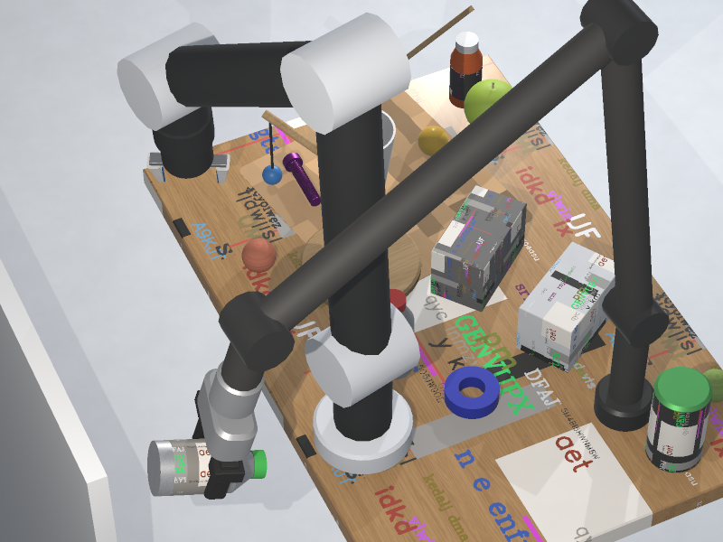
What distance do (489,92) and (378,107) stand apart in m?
0.706

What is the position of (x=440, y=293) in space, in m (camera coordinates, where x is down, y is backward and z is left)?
(0.027, -2.823, -0.098)

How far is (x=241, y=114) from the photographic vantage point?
4064mm

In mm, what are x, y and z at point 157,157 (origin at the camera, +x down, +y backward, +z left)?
(-134, -2698, 241)

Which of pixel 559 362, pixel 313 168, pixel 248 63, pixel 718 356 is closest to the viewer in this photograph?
pixel 248 63

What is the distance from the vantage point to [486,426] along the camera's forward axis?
106.06 inches

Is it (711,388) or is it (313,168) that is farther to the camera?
(313,168)

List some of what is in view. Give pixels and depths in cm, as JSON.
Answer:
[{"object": "box", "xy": [566, 307], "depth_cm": 271.7}]

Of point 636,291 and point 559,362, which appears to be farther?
point 559,362

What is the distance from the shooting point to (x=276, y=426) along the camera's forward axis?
3596 millimetres

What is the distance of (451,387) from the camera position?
2.710m

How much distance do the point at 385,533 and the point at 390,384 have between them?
0.169 m

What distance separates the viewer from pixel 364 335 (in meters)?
2.499

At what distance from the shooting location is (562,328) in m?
2.696

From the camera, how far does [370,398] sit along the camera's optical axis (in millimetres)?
2580

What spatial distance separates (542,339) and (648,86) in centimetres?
146.7

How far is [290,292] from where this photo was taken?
218.0cm

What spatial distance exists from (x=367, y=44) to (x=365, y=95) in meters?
0.050
